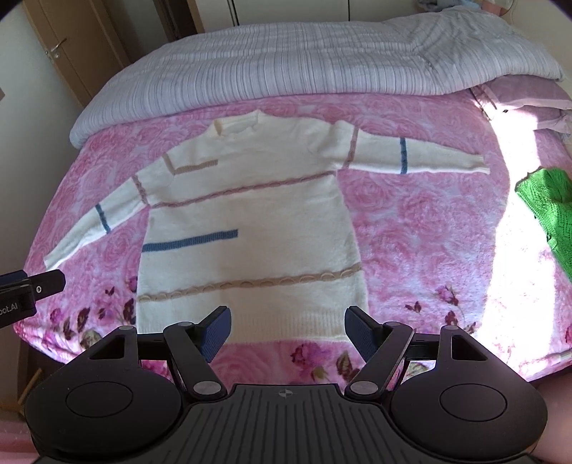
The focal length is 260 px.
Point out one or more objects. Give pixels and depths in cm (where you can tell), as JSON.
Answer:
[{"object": "cream knitted sweater", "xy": [250, 214], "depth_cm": 55.2}, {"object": "pink floral bedspread", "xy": [411, 221], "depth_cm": 50.3}, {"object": "green knitted garment", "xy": [551, 211]}]

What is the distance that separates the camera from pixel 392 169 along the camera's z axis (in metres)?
0.569

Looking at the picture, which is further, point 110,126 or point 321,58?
point 110,126

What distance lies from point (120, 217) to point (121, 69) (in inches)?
82.59

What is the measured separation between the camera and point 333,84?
0.686m

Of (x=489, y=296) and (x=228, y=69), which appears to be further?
(x=228, y=69)

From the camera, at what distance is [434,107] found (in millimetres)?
658

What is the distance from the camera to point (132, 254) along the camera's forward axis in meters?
0.548

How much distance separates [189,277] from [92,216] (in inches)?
15.97

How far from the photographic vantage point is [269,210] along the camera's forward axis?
551 mm

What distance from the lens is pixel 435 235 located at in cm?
47.9

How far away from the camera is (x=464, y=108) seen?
25.50 inches

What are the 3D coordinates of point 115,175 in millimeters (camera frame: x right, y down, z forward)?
(-533, -240, 696)

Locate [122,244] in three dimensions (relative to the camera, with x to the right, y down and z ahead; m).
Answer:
(-0.393, -0.016, 0.564)

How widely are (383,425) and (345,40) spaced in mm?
1090

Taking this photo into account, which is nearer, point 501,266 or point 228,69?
point 501,266

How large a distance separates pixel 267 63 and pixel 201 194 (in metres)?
0.485

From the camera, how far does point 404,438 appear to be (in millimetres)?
39
